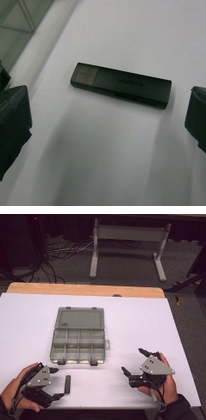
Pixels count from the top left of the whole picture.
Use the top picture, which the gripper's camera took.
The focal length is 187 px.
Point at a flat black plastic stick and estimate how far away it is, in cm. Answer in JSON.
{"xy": [120, 84], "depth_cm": 11.5}
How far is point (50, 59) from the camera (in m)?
0.137
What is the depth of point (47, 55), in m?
0.140
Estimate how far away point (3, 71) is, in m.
0.114
